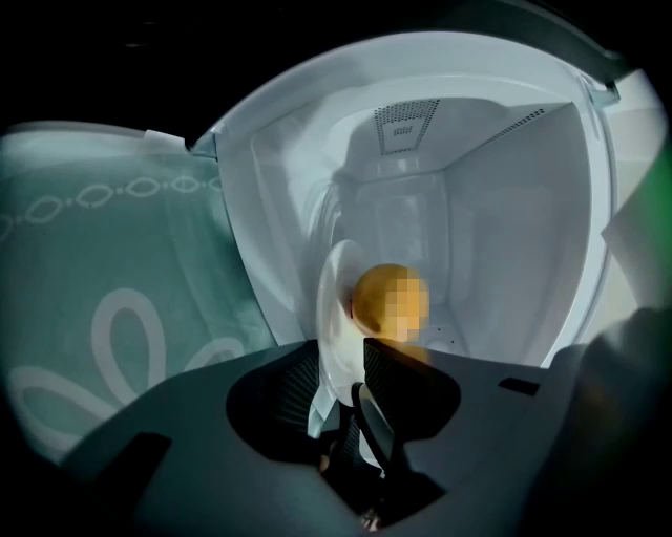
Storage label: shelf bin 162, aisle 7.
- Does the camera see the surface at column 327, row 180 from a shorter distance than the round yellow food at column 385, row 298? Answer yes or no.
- no
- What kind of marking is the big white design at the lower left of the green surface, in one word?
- Loops
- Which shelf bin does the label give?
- Bin 162
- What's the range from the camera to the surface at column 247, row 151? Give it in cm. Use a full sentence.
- From the lens, the surface at column 247, row 151 is about 6.5 cm away.
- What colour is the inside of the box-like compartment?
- Pale grey or white
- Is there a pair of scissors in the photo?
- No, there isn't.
